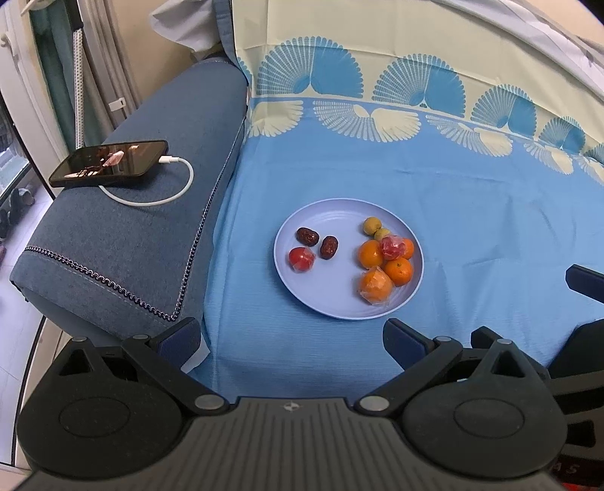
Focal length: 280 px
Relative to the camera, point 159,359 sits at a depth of 8cm.
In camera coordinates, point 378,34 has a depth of 51cm.
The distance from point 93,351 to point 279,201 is 41cm.
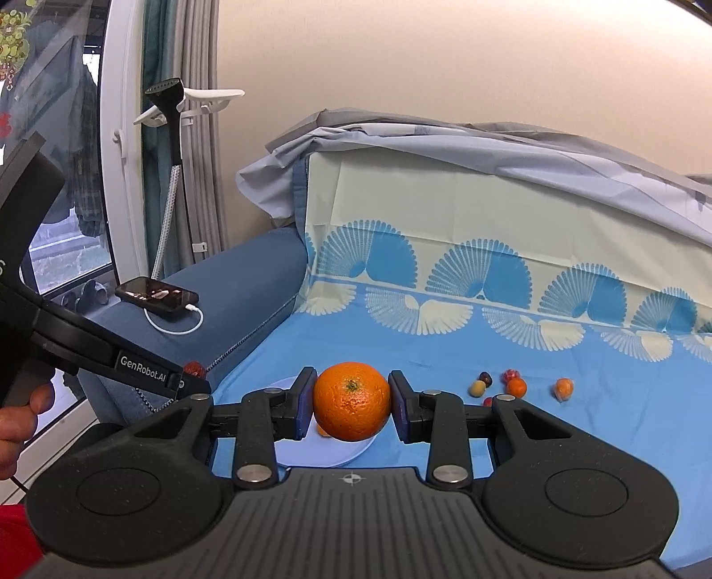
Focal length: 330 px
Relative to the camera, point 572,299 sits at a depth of 74cm.
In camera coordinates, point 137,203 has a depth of 99cm.
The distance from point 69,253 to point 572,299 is 298cm.
